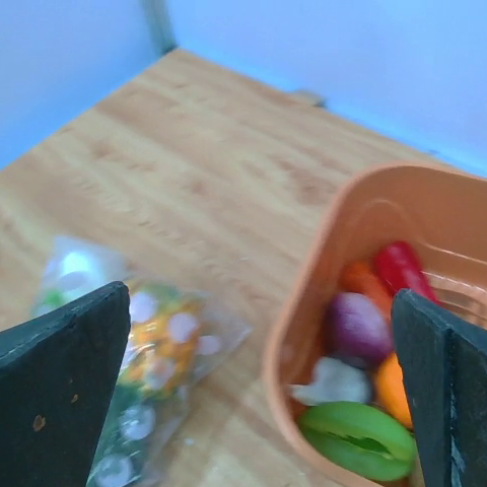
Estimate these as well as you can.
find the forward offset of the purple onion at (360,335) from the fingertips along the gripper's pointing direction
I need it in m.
0.104 m
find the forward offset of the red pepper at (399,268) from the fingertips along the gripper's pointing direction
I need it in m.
0.185 m
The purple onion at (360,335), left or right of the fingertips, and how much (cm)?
Right 8.1 cm
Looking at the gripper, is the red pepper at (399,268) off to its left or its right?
Right
